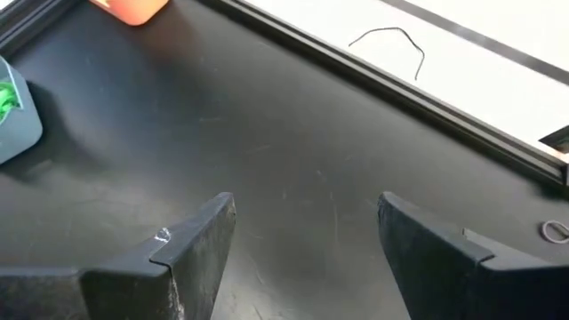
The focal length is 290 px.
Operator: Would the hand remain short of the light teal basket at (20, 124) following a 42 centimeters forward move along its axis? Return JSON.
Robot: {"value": false}
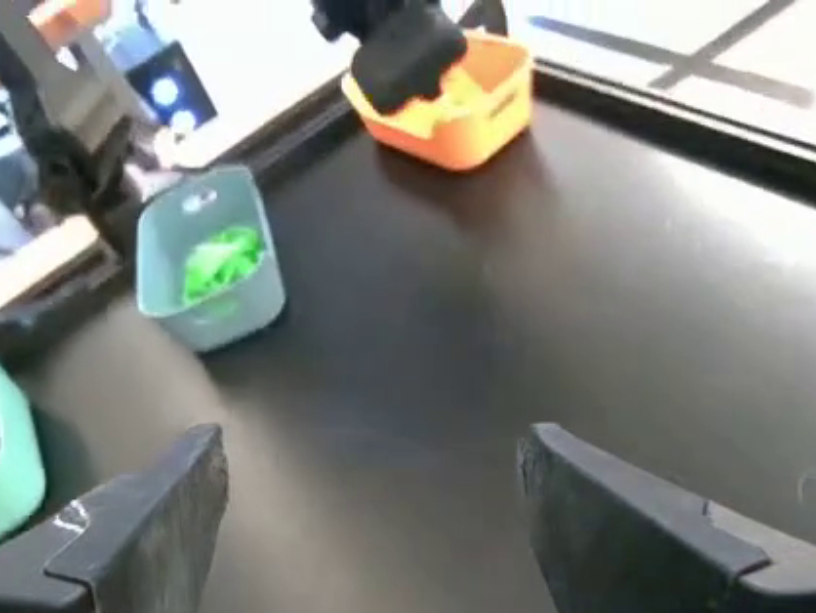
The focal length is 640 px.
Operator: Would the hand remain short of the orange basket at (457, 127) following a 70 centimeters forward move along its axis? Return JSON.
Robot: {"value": false}
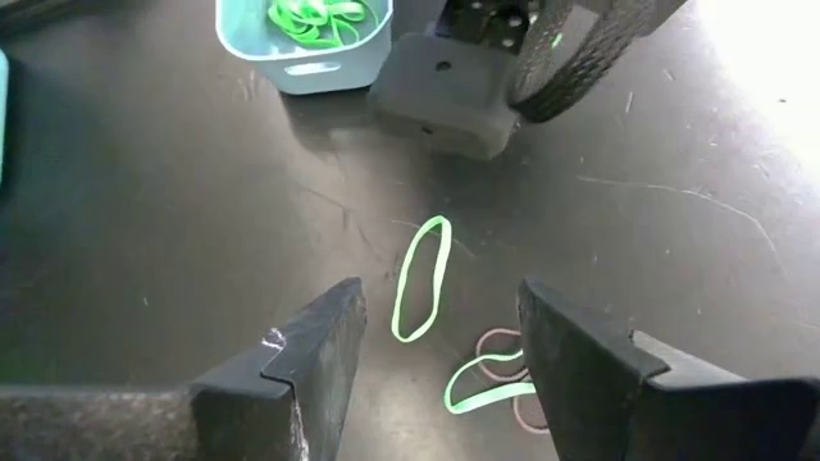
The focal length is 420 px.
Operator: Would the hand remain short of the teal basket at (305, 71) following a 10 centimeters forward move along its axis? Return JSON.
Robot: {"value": true}
